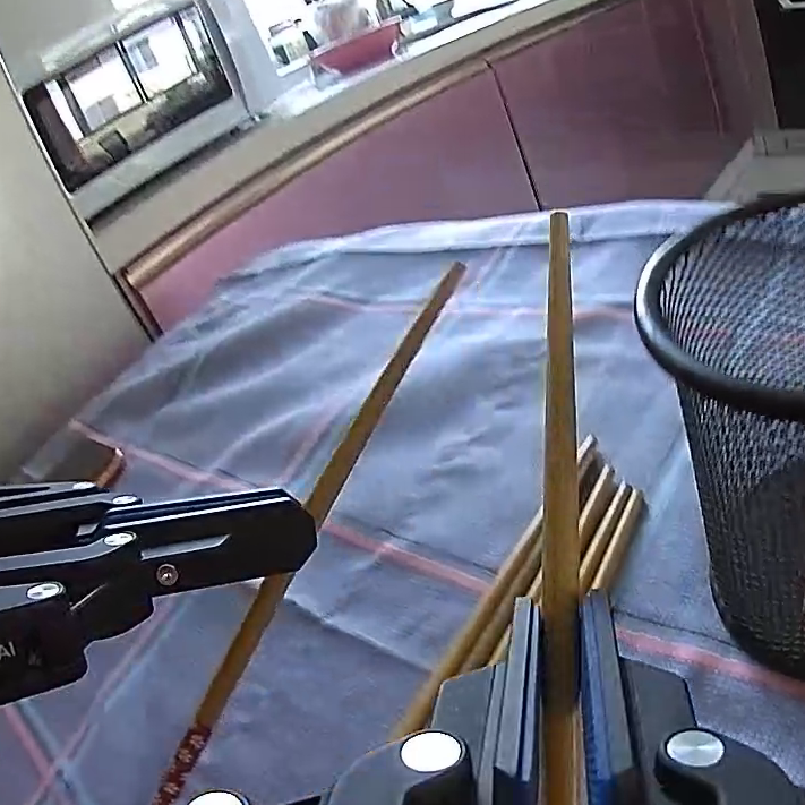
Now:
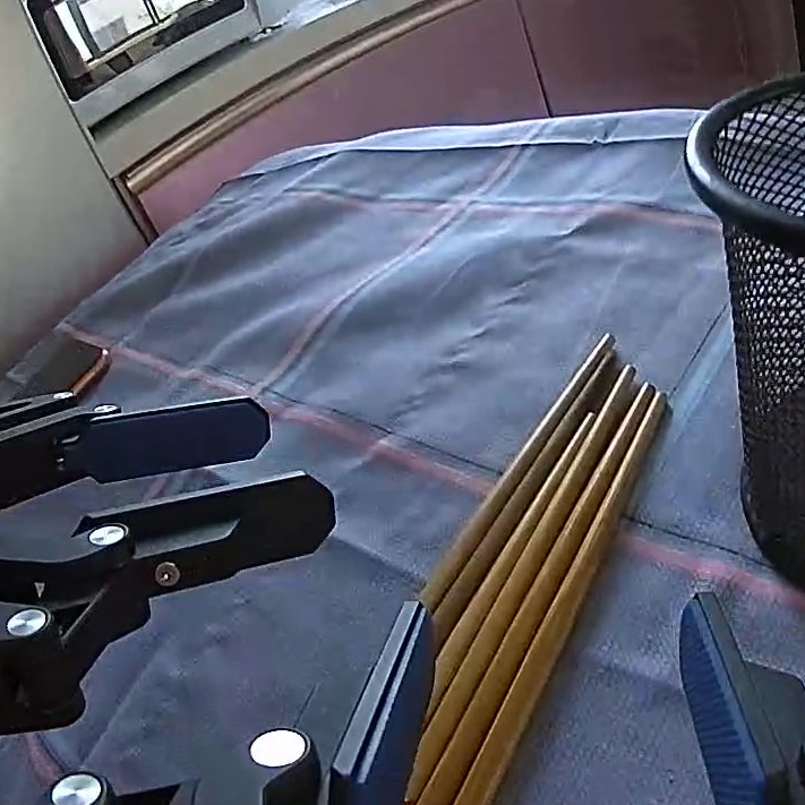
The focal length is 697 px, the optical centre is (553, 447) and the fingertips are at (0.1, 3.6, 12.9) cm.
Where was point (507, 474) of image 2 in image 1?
[502, 573]
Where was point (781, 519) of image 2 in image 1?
[741, 604]
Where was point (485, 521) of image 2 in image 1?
[483, 616]
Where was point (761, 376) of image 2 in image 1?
[716, 483]
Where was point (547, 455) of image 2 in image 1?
[537, 553]
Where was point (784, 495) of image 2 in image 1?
[742, 584]
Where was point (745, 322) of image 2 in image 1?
[698, 442]
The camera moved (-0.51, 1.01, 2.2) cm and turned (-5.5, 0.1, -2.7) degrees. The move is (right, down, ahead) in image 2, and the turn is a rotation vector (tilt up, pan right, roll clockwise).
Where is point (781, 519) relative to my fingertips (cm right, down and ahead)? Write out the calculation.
Match in image 1: (741, 604)
Lens distortion: small
Without the rotation = (741, 604) rotated by (5.5, -0.1, 2.7) degrees = (731, 543)
Disparity in x = 731 - 781 = -50 px
Pixels from centre = 731 - 553 = 178 px
Depth = (focal length * move right - pixels from centre * move ahead) / disparity = (697 * (-0.51) - 178 * 2.2) / (-50) = (-355.47 - 391.6) / (-50) = -747.07 / (-50) = 14.9 cm
Right of the camera: about 5.1 cm
Down from the camera: about 1.6 cm
From the fingertips = (right, down, depth) - fingertips = (5.1, 1.6, 14.9) - (0.1, 3.6, 12.9) = (5.0, -2.0, 2.0) cm
Between the fingers? no
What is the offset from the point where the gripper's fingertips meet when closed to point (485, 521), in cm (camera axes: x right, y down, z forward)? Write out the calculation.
Match in image 1: (483, 616)
Lens distortion: too large to triangulate
Depth: about 18.8 cm
Right of the camera = (x - centre x) * depth / focal length = (485 - 553) * 18.8 / 697 = -1.8 cm
Down from the camera = (y - centre y) * depth / focal length = (521 - 447) * 18.8 / 697 = 2.0 cm
From the fingertips = (right, down, depth) - fingertips = (-1.8, 2.0, 18.8) - (0.1, 3.6, 12.9) = (-1.9, -1.6, 5.9) cm
Between the fingers? no
